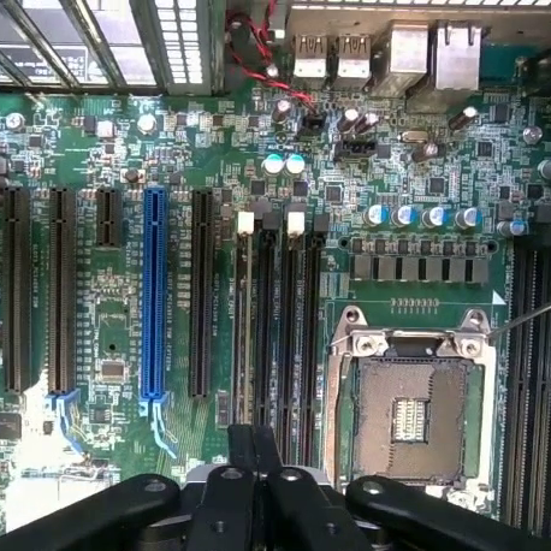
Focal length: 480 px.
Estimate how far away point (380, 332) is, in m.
0.210
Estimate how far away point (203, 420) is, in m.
0.216
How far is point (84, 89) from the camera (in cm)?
20.7
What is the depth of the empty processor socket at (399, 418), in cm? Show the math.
Physical size ≈ 4.9 cm
Edge pixels: (358, 416), (463, 423)
Size in pixels = √((463 − 358)² + (423 − 416)²) = 105 px
Distance = focal length × physical size / size in pixels = 480 × 4.9 / 105 = 22.4 cm
